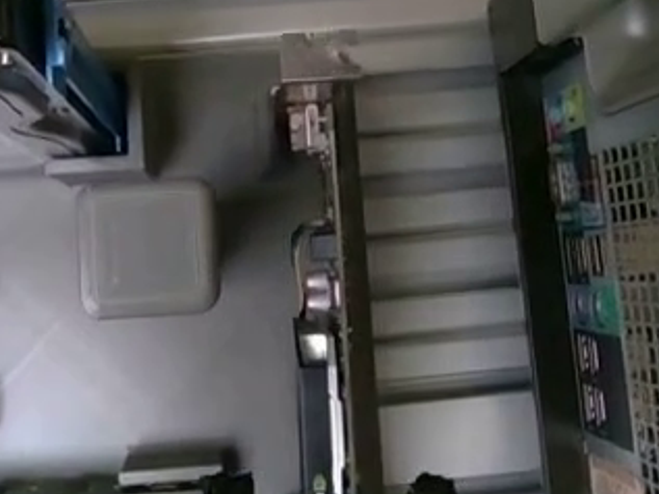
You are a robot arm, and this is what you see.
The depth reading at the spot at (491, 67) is 0.325 m.
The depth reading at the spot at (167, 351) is 0.304 m.
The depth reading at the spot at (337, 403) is 0.235 m.
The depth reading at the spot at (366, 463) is 0.307 m.
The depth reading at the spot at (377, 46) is 0.321 m.
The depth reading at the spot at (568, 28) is 0.255 m.
